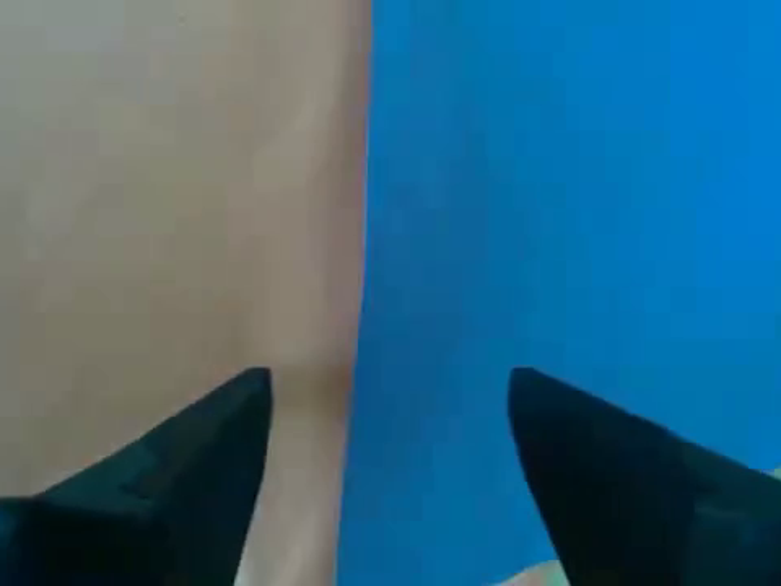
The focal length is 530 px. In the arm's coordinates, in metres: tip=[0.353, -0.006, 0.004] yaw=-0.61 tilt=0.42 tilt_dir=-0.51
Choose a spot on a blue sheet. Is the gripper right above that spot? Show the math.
Blue sheet: at (612, 161)
Going straight down, the gripper lands at: (359, 367)
Error right in the picture ≈ 0.068 m
Error up in the picture ≈ 0.044 m
Picture right, in the arm's axes = (cos(yaw), sin(yaw)) = (cos(-0.61), sin(-0.61)) = (0.820, -0.573)
Picture up, in the arm's axes = (-sin(yaw), cos(yaw)) = (0.573, 0.820)
Move = error right * picture right + error up * picture up = 0.068 * (0.820, -0.573) + 0.044 * (0.573, 0.820) = (0.081, -0.003) m
New position = tip + move = (0.353, -0.006) + (0.081, -0.003) = (0.434, -0.009) m
Length of the move = sqrt(0.081^2 + (-0.003)^2) = 0.081 m
Lined up (within 0.02 m)? 0.081 >= 0.02, so no
